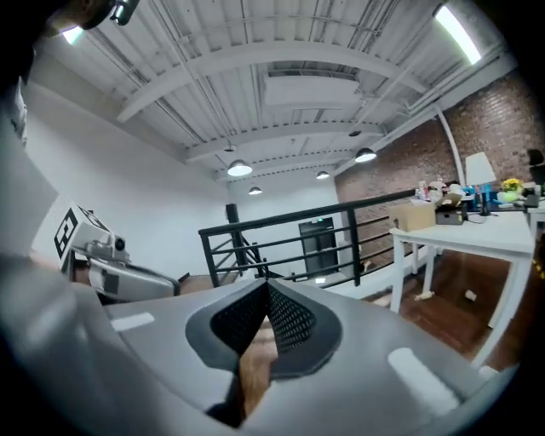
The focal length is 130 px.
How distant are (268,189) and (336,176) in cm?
366.4

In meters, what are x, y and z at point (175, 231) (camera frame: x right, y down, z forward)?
(-1.921, 0.331, 2.295)

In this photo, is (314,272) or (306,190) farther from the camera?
(306,190)

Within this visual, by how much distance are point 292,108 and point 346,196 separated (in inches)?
204.32

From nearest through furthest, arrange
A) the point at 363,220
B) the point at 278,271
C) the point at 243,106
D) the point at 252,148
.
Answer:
the point at 243,106 < the point at 252,148 < the point at 363,220 < the point at 278,271

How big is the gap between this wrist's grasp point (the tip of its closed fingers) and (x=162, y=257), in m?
2.635

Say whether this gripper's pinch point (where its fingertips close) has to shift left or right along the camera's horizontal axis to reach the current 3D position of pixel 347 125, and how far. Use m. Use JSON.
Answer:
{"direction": "right", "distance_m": 2.047}

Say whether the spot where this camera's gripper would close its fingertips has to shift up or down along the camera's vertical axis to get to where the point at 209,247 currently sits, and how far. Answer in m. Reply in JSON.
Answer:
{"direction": "down", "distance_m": 0.260}

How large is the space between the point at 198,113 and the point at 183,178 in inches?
60.90

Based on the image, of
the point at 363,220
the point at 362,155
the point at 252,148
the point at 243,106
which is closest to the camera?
the point at 243,106

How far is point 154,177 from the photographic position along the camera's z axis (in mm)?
1842

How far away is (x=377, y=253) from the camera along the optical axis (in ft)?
3.585

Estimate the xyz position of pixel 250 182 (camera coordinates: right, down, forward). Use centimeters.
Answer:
(-90.8, -158.6, 612.3)

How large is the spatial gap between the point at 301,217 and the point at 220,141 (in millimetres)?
2821

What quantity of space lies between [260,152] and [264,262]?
3.750m

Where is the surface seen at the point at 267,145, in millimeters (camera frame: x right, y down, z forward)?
(-47, -2098, 3573)

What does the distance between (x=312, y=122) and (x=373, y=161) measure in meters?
2.694

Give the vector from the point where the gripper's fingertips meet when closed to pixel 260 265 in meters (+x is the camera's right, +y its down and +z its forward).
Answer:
(-0.078, 0.406, 1.023)

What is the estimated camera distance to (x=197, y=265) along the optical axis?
277.6 centimetres

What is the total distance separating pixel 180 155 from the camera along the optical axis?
8.497 feet

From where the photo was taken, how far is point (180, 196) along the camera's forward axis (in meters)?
2.563

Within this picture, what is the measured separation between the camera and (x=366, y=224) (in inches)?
43.80

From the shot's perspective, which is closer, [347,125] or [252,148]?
[347,125]

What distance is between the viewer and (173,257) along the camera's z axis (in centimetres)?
208.2

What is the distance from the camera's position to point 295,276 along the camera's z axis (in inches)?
44.04

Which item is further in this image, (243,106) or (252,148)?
(252,148)

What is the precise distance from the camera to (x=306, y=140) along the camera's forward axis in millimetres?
3534
